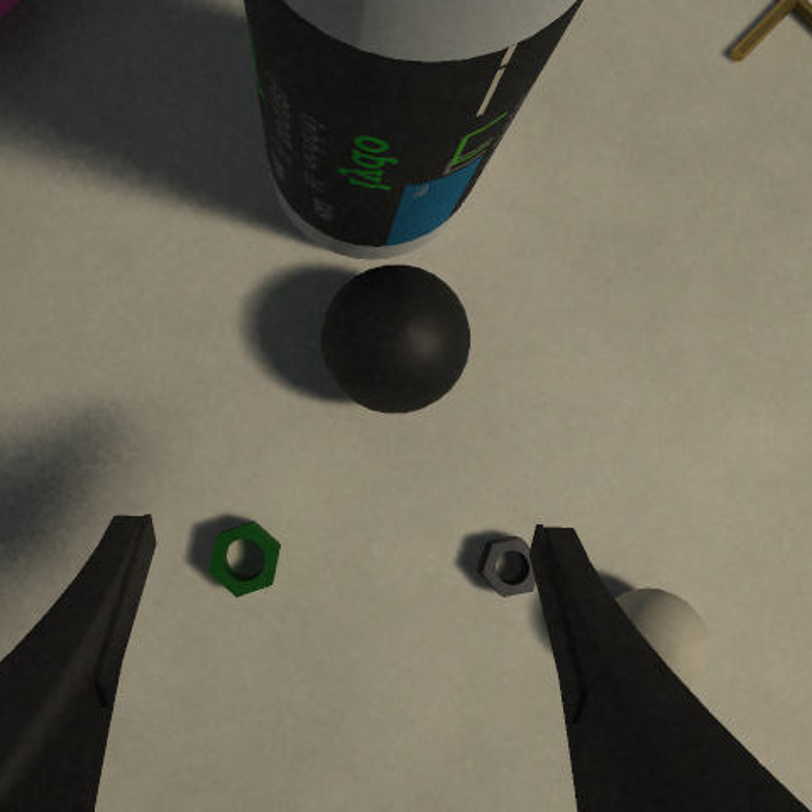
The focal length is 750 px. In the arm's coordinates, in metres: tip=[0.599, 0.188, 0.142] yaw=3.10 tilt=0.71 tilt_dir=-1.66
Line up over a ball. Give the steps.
Ball: at (395, 339)
Going straight down, the gripper lands at: (328, 497)
Error right in the image ≈ 0.015 m
Error up in the image ≈ 0.044 m
Image right, in the arm's axes = (cos(yaw), sin(yaw)) = (cos(3.10), sin(3.10)) = (-0.999, 0.042)
Image up, in the arm's axes = (-sin(yaw), cos(yaw)) = (-0.042, -0.999)
Move = error right × image right + error up × image up = 0.015 × (-0.999, 0.042) + 0.044 × (-0.042, -0.999) = (-0.017, -0.043) m
New position = tip + move = (0.599, 0.188) + (-0.017, -0.043) = (0.582, 0.145) m
Length of the move = √((-0.017)² + (-0.043)²) = 0.046 m
Already lined up (within 0.02 m)? 0.046 ≥ 0.02, so no
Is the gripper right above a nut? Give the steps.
Nut: at (229, 574)
Going straight down, the gripper lands at: (328, 497)
Error right in the image ≈ -0.030 m
Error up in the image ≈ -0.022 m
Image right, in the arm's axes = (cos(yaw), sin(yaw)) = (cos(3.10), sin(3.10)) = (-0.999, 0.042)
Image up, in the arm's axes = (-sin(yaw), cos(yaw)) = (-0.042, -0.999)
Move = error right × image right + error up × image up = -0.030 × (-0.999, 0.042) + (-0.022) × (-0.042, -0.999) = (0.031, 0.021) m
New position = tip + move = (0.599, 0.188) + (0.031, 0.021) = (0.630, 0.209) m
Length of the move = √(0.031² + 0.021²) = 0.037 m
Lined up (within 0.02 m)? 0.037 ≥ 0.02, so no
